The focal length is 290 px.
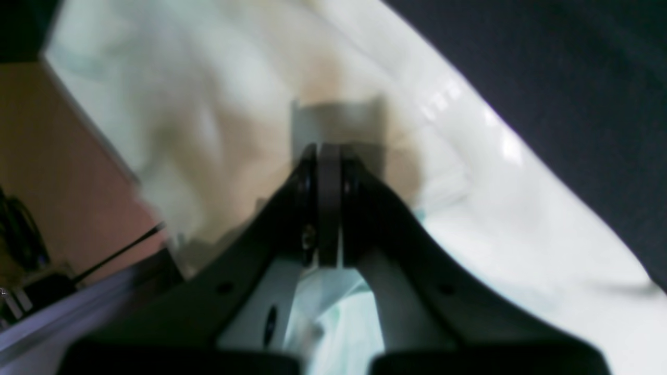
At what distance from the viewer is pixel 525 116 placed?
12.7 centimetres

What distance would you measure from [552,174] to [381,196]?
93 mm

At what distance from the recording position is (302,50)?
14.8 cm

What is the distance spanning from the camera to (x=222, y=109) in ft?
0.546

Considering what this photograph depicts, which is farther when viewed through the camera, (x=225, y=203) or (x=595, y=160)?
(x=225, y=203)

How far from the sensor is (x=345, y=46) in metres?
0.142

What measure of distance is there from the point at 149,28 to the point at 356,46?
0.422ft

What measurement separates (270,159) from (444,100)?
9.8cm

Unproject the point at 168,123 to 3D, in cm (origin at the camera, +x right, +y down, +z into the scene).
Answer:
(-10.8, -4.2, 18.4)

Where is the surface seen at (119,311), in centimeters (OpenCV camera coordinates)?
(-17.3, 9.9, 22.7)

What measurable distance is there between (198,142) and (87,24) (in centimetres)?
11.0

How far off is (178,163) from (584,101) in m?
0.221

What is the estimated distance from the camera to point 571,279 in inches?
5.23

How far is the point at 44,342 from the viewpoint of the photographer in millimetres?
187

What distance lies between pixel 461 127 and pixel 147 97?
7.51 inches

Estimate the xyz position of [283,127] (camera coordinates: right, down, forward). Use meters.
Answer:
(-0.029, -0.034, 0.160)

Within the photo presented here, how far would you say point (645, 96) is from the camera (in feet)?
0.371

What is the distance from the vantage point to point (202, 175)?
185 mm

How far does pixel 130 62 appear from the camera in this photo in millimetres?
182

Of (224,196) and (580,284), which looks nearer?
(580,284)

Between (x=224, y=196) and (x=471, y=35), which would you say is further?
(x=224, y=196)
